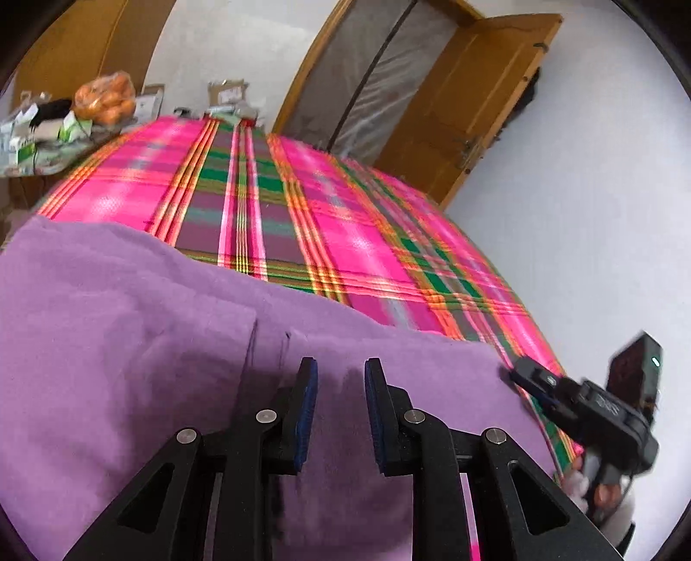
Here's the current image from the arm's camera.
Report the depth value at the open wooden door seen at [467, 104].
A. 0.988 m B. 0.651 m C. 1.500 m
A
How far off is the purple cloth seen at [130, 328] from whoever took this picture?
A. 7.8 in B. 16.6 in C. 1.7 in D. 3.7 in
D
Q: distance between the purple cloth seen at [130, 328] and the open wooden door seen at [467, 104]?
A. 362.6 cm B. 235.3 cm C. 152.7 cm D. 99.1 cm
C
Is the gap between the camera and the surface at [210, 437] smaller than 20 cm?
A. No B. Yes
B
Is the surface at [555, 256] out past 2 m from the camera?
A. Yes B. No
B
